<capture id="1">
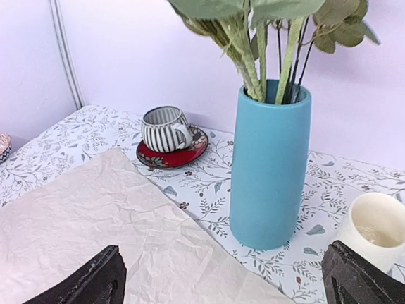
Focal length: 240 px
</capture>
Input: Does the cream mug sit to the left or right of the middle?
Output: Right.
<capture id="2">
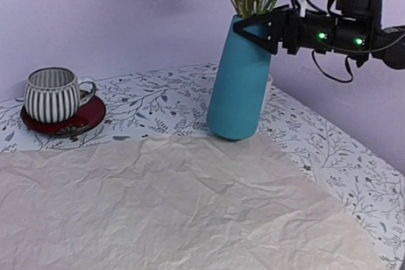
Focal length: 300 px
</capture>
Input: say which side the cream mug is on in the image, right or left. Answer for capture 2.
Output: Left.
